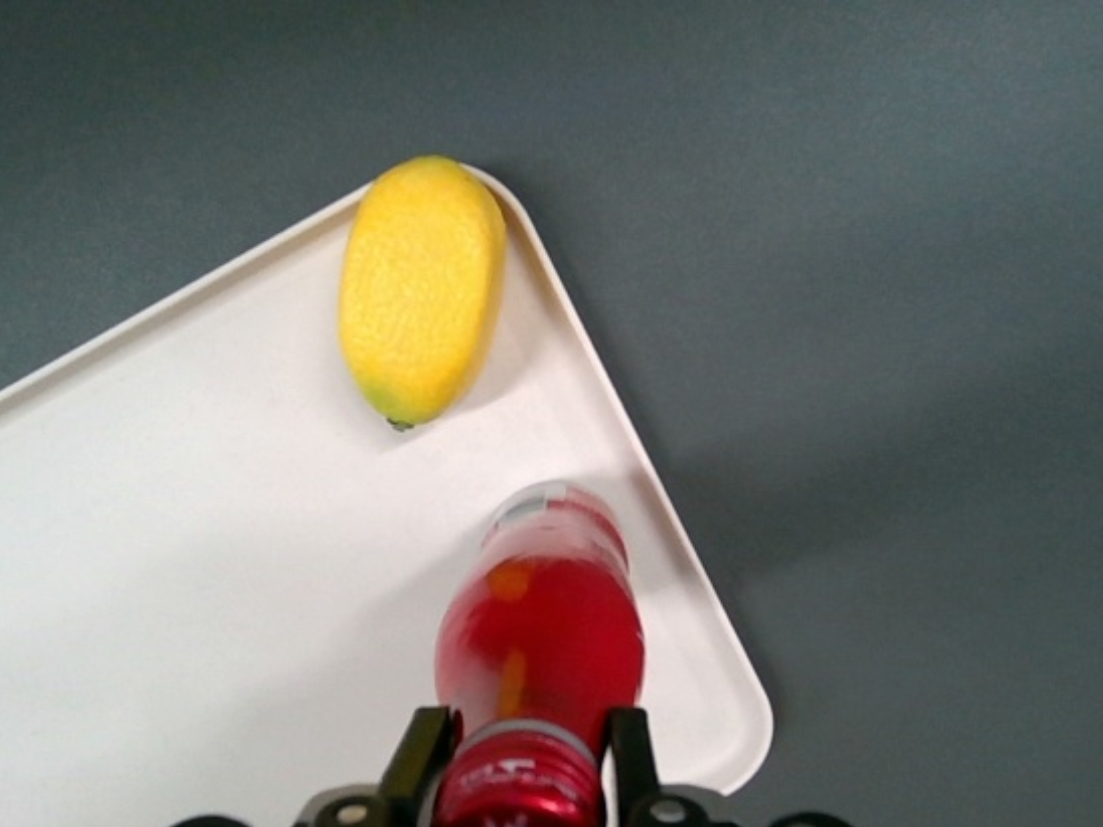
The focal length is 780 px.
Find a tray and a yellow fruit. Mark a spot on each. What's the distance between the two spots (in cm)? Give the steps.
Tray: at (155, 602), depth ≈ 30.2 cm
Yellow fruit: at (423, 286), depth ≈ 22.1 cm
Offset in the image plane ≈ 15.8 cm
Depth offset = 30.2 − 22.1 = 8.1 cm
Straight-line distance = √(offset in the image plane² + depth offset²) = √(15.8² + 8.1²) = 17.8 cm
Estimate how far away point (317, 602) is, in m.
0.30
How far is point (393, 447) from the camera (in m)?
0.29
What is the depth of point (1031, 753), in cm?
31.6
